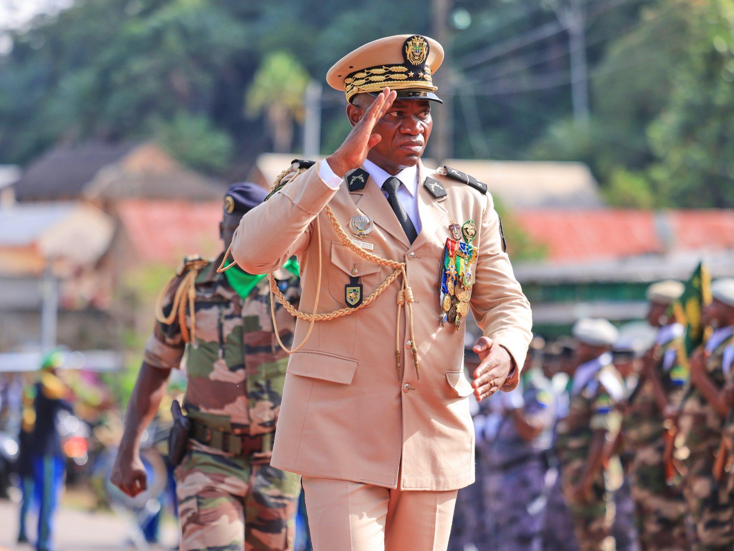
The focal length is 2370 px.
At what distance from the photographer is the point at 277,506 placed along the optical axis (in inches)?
416

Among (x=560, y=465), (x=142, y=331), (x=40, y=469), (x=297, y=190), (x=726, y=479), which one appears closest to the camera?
(x=297, y=190)

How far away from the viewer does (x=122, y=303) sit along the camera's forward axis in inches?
3073

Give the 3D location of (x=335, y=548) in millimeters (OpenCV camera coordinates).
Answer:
(-93, 816, 7094)

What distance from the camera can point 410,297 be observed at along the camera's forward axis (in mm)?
7356

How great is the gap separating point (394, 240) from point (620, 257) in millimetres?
45653

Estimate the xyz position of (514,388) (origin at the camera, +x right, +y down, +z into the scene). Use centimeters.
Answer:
(44, 34, 717)

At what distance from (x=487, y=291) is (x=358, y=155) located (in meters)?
1.06

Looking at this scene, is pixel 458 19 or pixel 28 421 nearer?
pixel 28 421

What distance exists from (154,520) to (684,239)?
40.4 meters

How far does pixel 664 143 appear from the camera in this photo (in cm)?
6877

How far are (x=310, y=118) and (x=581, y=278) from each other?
1814 cm

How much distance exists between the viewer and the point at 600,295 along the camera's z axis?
4379 cm

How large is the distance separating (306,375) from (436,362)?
0.41 metres

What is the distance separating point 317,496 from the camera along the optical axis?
286 inches

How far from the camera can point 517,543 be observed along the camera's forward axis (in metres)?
17.9

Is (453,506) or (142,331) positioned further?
(142,331)

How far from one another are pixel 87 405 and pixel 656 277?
11005 millimetres

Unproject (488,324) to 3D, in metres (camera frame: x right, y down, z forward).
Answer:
(0.39, 0.16, 7.54)

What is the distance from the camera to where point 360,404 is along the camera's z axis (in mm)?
7305

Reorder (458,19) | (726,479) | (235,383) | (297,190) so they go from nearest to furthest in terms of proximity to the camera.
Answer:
(297,190)
(235,383)
(726,479)
(458,19)

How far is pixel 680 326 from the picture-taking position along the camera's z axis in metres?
16.4
